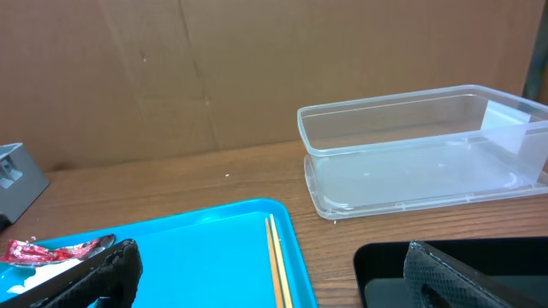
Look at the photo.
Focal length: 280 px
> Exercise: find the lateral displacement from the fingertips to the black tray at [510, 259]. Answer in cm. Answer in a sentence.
The left/right gap between the gripper fingers and the black tray at [510, 259] measures 22.2 centimeters right.
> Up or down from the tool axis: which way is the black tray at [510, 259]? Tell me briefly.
It's down in the gripper's frame.
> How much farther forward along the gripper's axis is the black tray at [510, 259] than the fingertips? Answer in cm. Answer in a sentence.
The along-axis distance from the fingertips to the black tray at [510, 259] works out to 12.2 centimeters.
